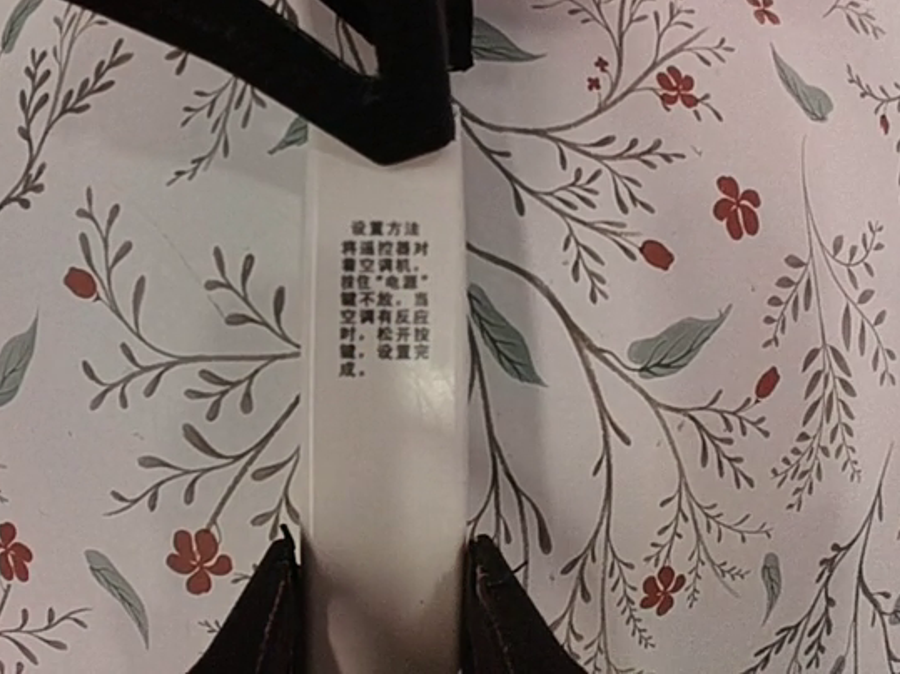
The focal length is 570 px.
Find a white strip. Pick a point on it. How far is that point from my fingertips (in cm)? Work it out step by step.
Where the fingertips would meet: at (382, 561), depth ≈ 9.3 cm
White strip: at (384, 508), depth ≈ 8.8 cm
Forward = object depth − fingertip depth = 8.8 − 9.3 = -0.5 cm
Right of the fingertips ≈ 0.0 cm
Down from the fingertips ≈ -1.3 cm
Straight-line distance = √(forward² + right² + down²) = √((-0.5)² + 0.0² + (-1.3)²) = 1.4 cm
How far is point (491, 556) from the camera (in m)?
0.082
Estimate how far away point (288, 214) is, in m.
0.134
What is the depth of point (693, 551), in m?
0.123
